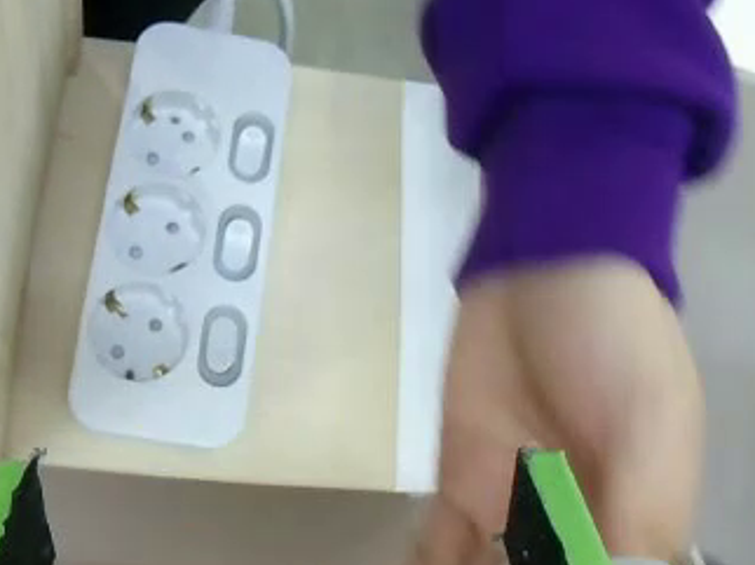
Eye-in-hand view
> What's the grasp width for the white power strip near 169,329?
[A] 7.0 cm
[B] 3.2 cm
[A]
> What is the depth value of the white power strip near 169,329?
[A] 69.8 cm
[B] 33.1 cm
[B]
